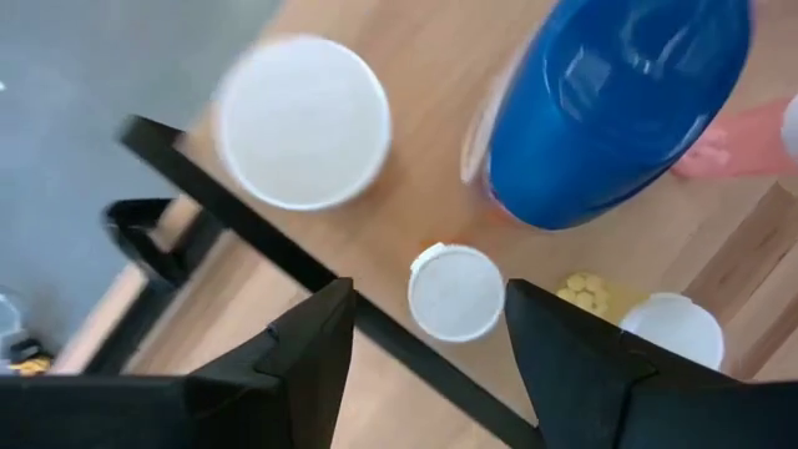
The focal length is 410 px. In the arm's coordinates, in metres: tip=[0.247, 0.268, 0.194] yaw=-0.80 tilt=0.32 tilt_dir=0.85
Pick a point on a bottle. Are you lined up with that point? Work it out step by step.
Bottle: pixel (621, 80)
Going straight down, the gripper lands at: (429, 268)
Error right in the image ≈ 0.034 m
Error up in the image ≈ 0.048 m
Image right, in the arm's axes = (cos(yaw), sin(yaw)) = (cos(-0.80), sin(-0.80)) = (0.697, -0.717)
Image up, in the arm's axes = (-sin(yaw), cos(yaw)) = (0.717, 0.697)
Move = error right * image right + error up * image up = 0.034 * (0.697, -0.717) + 0.048 * (0.717, 0.697) = (0.058, 0.009) m
Goal = tip + move = (0.247, 0.268) + (0.058, 0.009) = (0.305, 0.277) m
Length of the move = sqrt(0.058^2 + 0.009^2) = 0.059 m
Lined up (within 0.02 m)? 0.059 >= 0.02, so no
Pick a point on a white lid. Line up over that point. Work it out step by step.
White lid: pixel (303, 117)
Going straight down, the gripper lands at: (429, 268)
Error right in the image ≈ -0.035 m
Error up in the image ≈ 0.048 m
Image right, in the arm's axes = (cos(yaw), sin(yaw)) = (cos(-0.80), sin(-0.80)) = (0.697, -0.717)
Image up, in the arm's axes = (-sin(yaw), cos(yaw)) = (0.717, 0.697)
Move = error right * image right + error up * image up = -0.035 * (0.697, -0.717) + 0.048 * (0.717, 0.697) = (0.010, 0.059) m
Goal = tip + move = (0.247, 0.268) + (0.010, 0.059) = (0.257, 0.327) m
Length of the move = sqrt(0.010^2 + 0.059^2) = 0.060 m
Lined up to begin with (within 0.02 m)? 0.060 >= 0.02, so no
